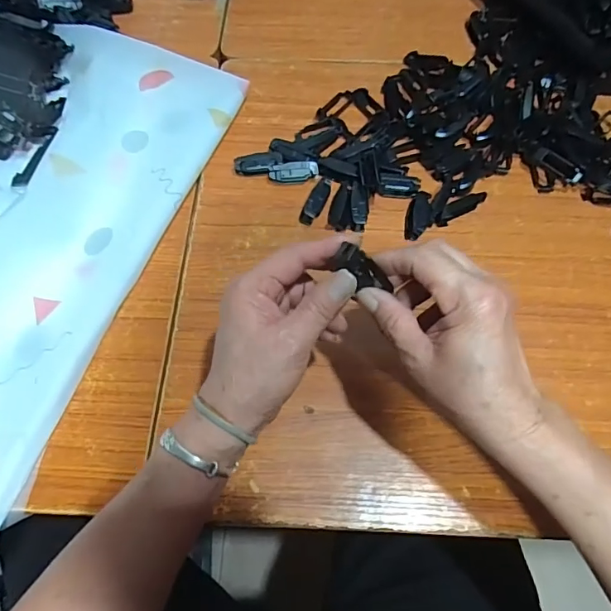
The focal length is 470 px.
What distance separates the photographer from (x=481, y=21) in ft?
1.83

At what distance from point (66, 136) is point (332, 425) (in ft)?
1.23

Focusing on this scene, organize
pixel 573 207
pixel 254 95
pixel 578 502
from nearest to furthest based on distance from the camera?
pixel 578 502 → pixel 573 207 → pixel 254 95

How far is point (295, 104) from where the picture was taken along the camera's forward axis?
518 mm

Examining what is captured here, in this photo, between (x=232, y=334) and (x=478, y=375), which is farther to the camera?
(x=232, y=334)

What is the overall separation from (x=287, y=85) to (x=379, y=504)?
0.45 m

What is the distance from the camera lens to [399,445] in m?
0.37

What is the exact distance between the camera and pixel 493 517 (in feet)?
1.12

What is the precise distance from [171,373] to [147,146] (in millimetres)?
240

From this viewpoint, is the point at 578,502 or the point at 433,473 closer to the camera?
the point at 578,502

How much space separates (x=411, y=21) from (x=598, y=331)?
17.01 inches

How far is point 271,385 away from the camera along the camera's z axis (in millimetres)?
278

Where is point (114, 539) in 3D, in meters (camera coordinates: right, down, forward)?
(-0.107, 0.132, 0.262)

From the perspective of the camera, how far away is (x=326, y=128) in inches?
19.50

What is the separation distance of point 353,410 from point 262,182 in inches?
9.64

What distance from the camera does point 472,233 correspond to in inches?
17.73

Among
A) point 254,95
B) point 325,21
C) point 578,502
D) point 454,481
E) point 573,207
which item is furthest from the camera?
point 325,21

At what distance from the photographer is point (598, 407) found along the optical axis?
0.38 metres

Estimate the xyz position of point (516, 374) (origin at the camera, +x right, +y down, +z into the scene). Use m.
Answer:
(0.118, 0.039, 0.262)

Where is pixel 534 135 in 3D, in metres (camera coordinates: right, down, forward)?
(0.242, -0.180, 0.492)

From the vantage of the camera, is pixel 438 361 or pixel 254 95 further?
pixel 254 95

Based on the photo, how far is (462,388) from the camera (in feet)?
0.85
